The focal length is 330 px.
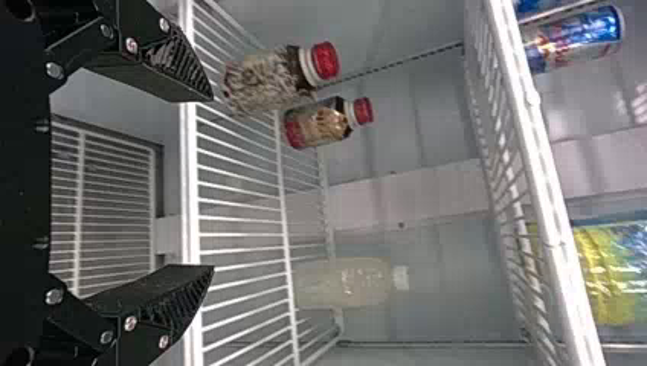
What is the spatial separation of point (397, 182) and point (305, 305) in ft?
0.841

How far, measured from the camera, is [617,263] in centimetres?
20.7

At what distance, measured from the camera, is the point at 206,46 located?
0.406 meters

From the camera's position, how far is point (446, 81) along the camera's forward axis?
581 mm

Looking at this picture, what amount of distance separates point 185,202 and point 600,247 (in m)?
0.326

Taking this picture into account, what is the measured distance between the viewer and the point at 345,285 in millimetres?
424

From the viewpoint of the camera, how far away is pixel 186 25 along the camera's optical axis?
348 mm

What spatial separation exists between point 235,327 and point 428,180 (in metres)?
0.430

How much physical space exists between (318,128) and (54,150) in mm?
539

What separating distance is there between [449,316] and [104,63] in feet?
1.833

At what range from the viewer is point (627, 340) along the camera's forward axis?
0.425 m

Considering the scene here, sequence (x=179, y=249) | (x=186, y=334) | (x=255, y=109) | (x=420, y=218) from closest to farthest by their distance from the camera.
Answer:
1. (x=186, y=334)
2. (x=255, y=109)
3. (x=420, y=218)
4. (x=179, y=249)

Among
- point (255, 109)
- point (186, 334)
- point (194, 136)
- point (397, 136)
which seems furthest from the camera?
point (397, 136)

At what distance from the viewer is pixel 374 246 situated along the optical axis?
1.950 ft

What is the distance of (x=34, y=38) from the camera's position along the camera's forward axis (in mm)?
83

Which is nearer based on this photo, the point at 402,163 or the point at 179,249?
the point at 402,163

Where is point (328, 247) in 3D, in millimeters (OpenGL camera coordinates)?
(0, -119, -595)

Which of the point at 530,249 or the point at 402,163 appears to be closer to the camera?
the point at 530,249

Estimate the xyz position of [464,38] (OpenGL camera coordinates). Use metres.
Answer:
(0.206, 0.217, -0.500)

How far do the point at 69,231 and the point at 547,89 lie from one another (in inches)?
34.80

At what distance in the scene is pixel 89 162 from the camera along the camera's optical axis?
2.265 feet

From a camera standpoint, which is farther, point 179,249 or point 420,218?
point 179,249

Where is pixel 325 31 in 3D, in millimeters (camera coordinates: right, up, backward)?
(-4, 220, -483)
